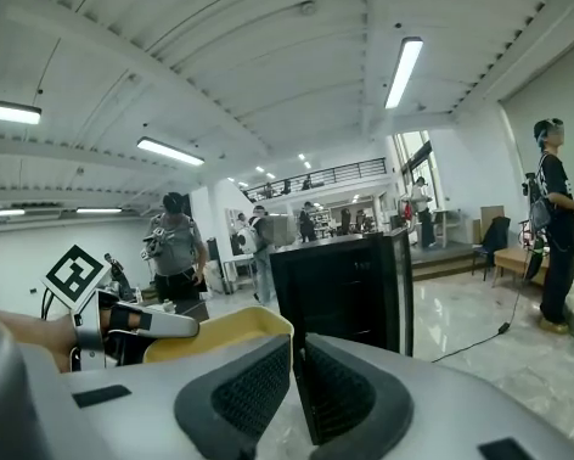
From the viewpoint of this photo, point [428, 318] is 1.50 metres away.
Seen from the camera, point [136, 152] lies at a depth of 2.49 metres.
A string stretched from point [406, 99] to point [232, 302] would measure 4.68 metres.
